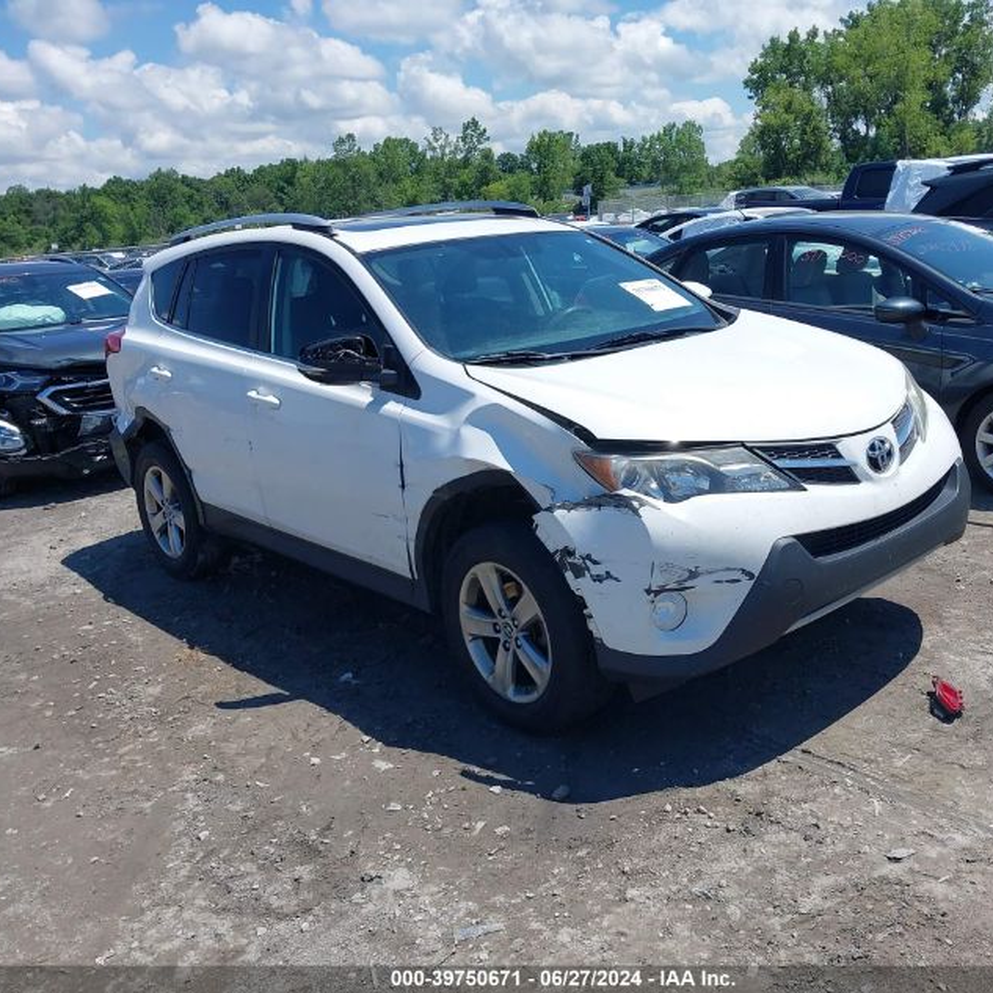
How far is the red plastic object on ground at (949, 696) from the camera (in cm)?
407.0
